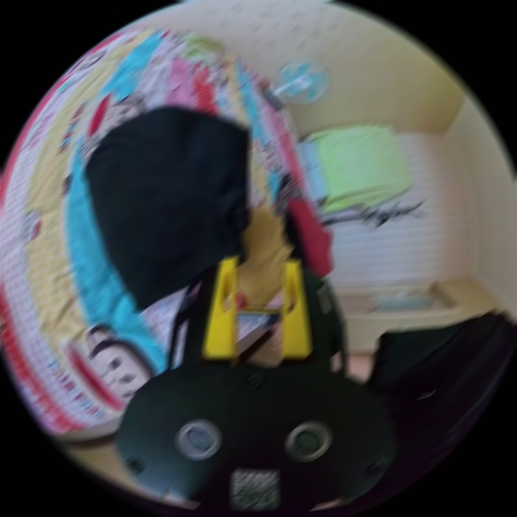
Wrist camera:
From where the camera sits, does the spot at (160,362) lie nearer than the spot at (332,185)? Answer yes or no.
yes
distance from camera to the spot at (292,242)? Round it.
58cm
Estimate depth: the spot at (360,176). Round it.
137cm
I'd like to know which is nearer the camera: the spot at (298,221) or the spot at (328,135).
the spot at (298,221)
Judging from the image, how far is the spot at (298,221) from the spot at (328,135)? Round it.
174cm
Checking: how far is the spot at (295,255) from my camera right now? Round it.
57cm
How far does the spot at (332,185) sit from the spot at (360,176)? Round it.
37cm
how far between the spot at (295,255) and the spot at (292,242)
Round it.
5cm
